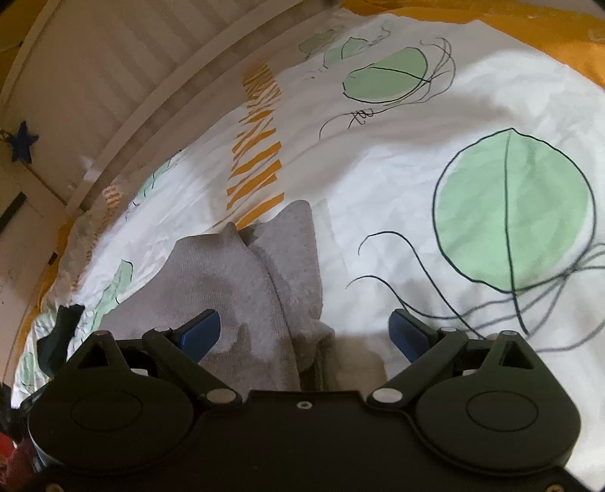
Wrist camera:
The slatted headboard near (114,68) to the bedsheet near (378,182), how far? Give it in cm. 121.4 centimetres
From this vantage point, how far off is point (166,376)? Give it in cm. 6.6 centimetres
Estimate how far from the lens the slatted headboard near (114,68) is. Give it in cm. 76.4 centimetres
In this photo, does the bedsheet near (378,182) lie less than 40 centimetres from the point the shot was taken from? yes
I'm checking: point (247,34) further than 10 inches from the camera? yes
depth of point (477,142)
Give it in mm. 178 millimetres
